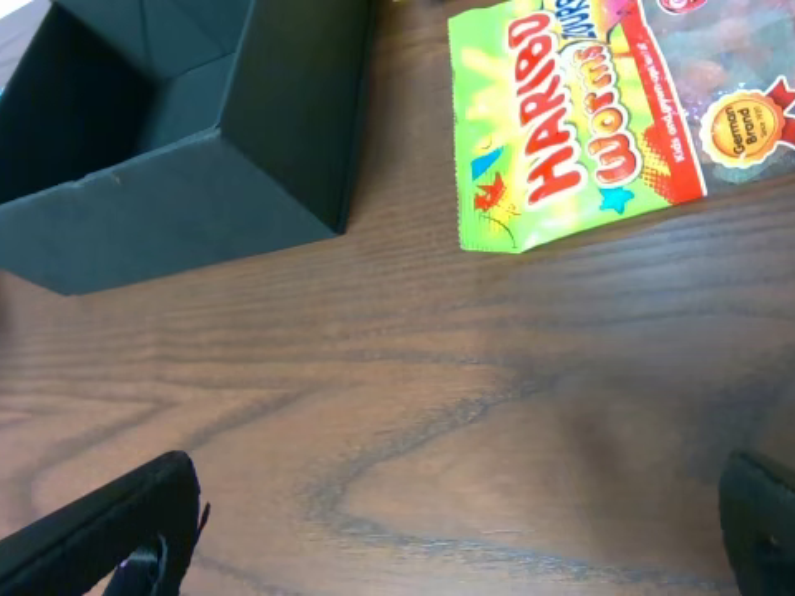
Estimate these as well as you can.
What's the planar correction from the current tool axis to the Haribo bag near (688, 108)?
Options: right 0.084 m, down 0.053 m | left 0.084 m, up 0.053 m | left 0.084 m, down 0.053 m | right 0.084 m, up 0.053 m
right 0.084 m, up 0.053 m
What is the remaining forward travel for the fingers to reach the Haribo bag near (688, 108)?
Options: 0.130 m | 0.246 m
0.130 m
